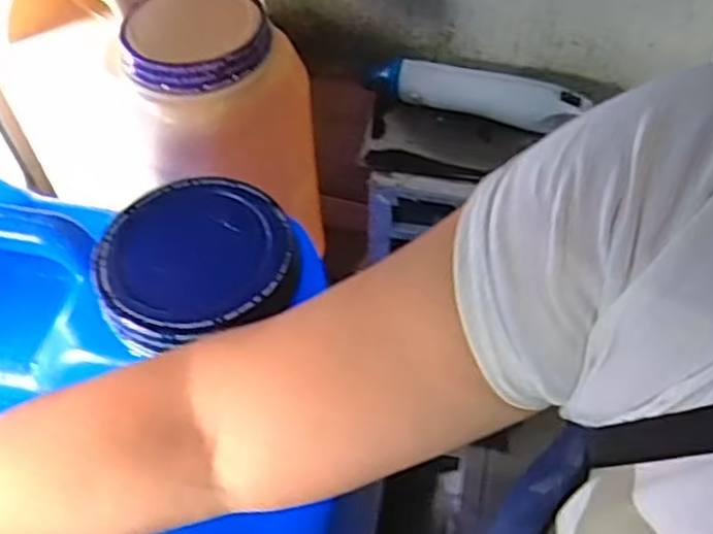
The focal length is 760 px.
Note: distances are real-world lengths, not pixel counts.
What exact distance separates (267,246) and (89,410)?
156mm

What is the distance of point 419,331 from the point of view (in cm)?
29.6

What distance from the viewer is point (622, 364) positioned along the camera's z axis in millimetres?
259

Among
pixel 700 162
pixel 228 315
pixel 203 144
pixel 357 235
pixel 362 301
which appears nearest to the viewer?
pixel 700 162

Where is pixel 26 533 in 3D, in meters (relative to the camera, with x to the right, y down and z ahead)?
(-0.148, 0.119, 0.338)

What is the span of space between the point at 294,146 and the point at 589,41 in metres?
0.301

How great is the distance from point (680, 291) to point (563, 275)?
37 mm

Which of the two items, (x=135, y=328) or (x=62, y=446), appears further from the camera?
(x=135, y=328)

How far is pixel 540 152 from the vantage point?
279 mm

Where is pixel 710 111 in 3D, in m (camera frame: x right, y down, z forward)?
(0.109, -0.048, 0.236)

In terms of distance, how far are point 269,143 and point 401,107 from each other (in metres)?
0.151

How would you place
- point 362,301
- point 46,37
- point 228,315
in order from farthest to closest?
1. point 46,37
2. point 228,315
3. point 362,301

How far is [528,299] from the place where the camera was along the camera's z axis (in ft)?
0.862

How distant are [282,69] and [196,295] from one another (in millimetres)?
296

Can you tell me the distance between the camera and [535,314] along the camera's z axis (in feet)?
0.865

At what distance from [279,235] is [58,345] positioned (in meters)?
0.161

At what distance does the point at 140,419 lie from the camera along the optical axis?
32.3 cm

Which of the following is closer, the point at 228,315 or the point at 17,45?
the point at 228,315

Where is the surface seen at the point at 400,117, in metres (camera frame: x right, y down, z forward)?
(0.045, -0.151, 0.767)

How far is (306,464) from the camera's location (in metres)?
0.314

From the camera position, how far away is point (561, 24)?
741 millimetres

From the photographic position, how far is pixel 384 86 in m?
0.762

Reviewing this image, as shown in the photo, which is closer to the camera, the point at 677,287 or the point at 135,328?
the point at 677,287
